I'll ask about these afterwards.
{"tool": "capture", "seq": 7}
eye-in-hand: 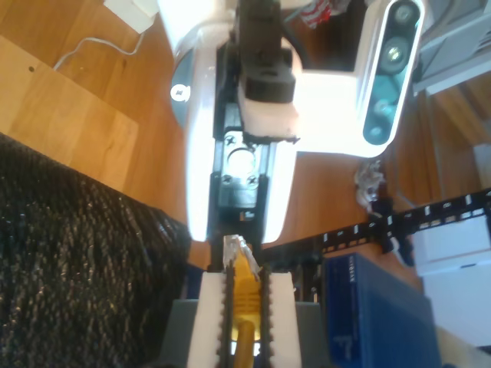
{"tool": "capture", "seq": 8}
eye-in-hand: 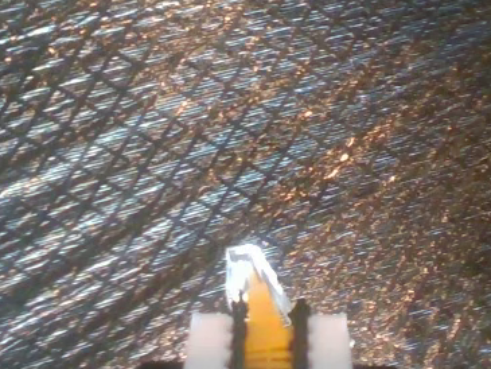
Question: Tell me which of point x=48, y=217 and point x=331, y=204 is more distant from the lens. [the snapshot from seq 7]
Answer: Point x=331, y=204.

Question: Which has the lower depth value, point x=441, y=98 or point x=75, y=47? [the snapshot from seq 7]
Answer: Point x=75, y=47.

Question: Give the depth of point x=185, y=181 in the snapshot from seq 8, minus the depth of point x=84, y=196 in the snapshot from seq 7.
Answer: -0.29 meters.

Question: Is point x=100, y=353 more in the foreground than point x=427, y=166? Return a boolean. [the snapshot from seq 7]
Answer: True

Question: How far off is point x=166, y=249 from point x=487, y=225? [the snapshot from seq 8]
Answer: Around 0.11 meters.

